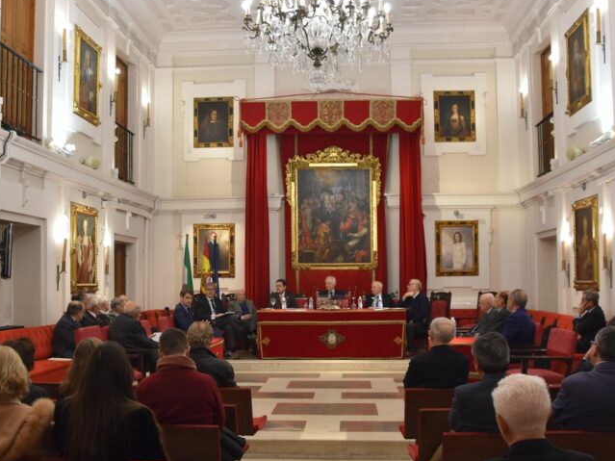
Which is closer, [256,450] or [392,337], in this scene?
[256,450]

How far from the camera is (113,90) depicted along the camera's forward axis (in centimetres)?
1312

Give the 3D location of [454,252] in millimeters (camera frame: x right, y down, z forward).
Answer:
(3040, 467, 15148)

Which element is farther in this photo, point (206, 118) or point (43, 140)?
point (206, 118)

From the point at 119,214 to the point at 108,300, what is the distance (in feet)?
6.43

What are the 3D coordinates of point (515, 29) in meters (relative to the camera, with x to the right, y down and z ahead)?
(4.16, -4.03, 14.99)

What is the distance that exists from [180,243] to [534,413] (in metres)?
13.5

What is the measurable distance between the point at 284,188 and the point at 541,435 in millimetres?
12886

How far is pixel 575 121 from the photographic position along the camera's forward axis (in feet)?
38.5

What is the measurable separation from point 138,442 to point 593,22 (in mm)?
10033

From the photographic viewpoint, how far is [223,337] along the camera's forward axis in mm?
12805

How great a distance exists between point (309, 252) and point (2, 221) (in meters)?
6.63

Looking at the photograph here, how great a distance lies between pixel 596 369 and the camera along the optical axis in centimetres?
397

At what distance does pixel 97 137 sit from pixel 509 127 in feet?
27.4

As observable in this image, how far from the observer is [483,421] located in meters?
3.95

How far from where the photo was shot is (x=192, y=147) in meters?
15.8

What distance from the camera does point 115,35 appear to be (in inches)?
522

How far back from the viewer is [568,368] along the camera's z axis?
27.5 feet

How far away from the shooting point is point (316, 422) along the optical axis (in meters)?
7.17

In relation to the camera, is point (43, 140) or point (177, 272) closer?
point (43, 140)

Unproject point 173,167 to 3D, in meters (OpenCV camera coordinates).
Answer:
(-2.91, -1.35, 15.75)

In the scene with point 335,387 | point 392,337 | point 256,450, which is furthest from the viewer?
point 392,337

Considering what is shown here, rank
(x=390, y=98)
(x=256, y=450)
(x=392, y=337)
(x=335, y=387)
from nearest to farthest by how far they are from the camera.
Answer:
(x=256, y=450) → (x=335, y=387) → (x=392, y=337) → (x=390, y=98)
